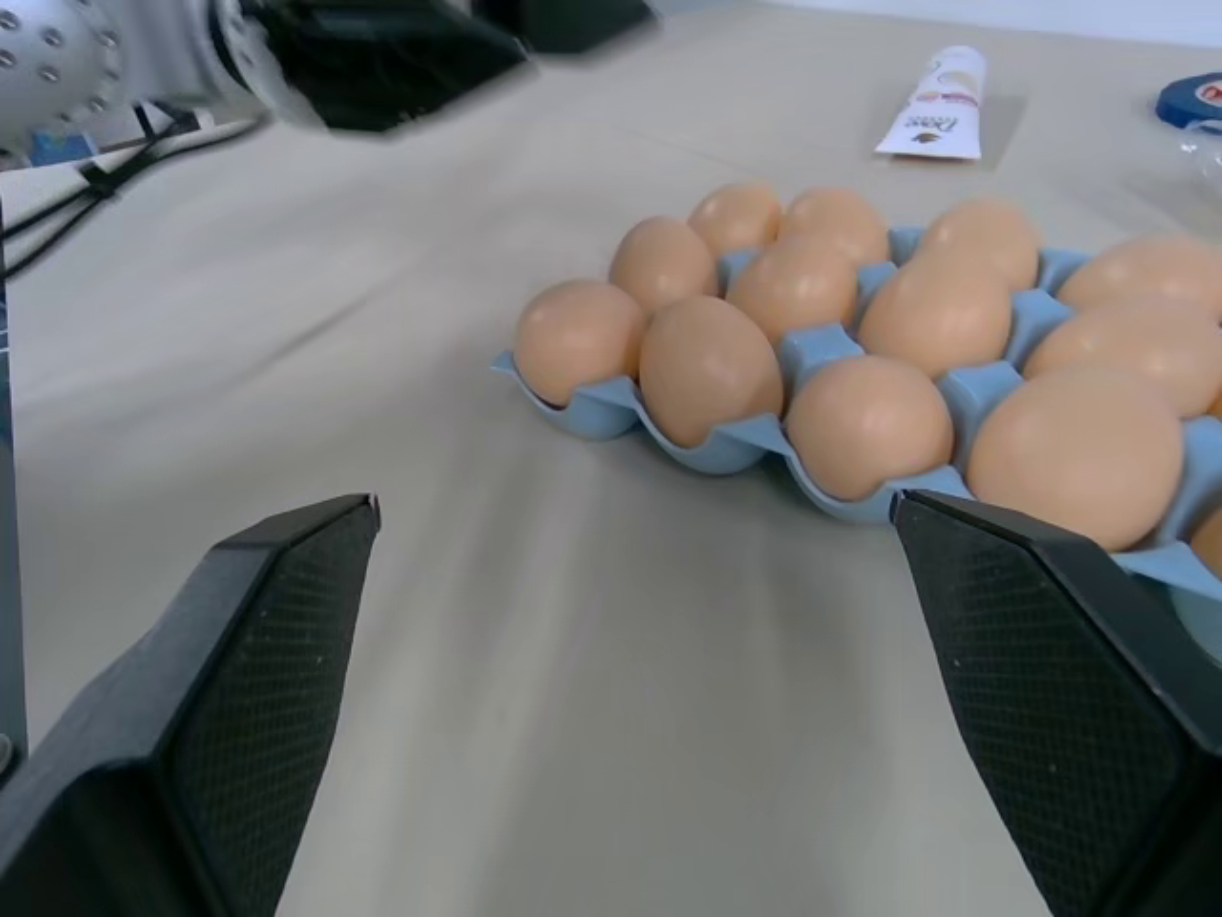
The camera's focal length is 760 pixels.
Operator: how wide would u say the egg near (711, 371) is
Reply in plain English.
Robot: 4.1 cm
